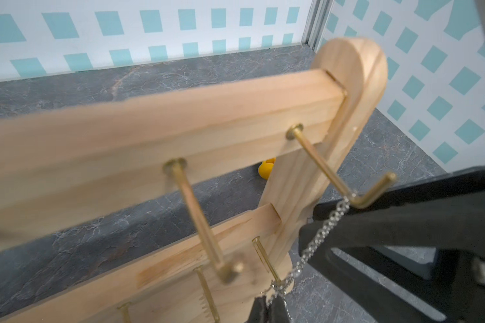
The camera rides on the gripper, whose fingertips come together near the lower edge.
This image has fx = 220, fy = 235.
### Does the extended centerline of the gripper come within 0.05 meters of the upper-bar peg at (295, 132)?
no

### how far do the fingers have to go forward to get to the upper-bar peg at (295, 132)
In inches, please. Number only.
0.4

